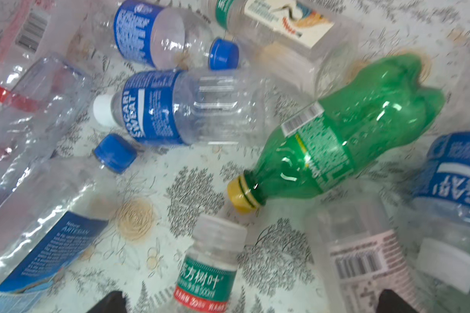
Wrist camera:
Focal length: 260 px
After a horizontal mirror of the image, is the green bottle near (375, 116) found to the right or left of the yellow cap near (244, 201)? Return JSON. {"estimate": "left"}
With y measured upward from the image's bottom edge, is the y of the yellow cap near (244, 201) greater than the y of the green bottle near (375, 116)? Return JSON. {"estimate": "no"}
Within the frame, could more equal-width items be lined up side by side to the right of the green bottle near (375, 116) than to its left? Return JSON. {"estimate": "no"}
